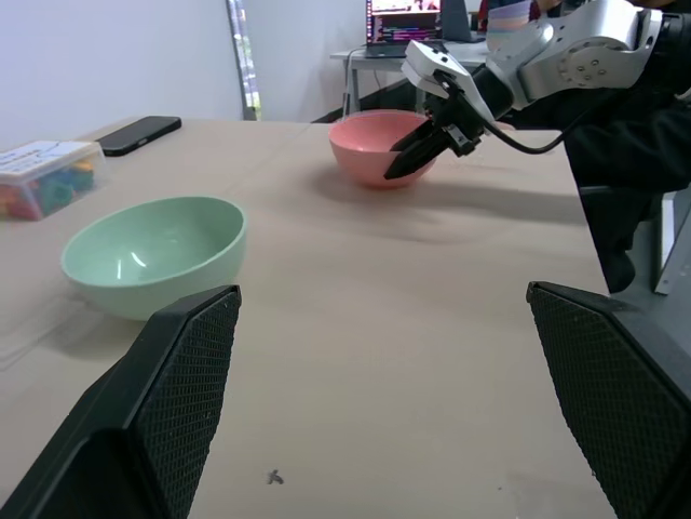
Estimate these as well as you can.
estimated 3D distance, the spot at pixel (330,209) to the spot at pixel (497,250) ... 17.7 cm
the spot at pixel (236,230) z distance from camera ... 34.6 cm
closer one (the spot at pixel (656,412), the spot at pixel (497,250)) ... the spot at pixel (656,412)
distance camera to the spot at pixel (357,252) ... 38.7 cm
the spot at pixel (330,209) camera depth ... 46.0 cm
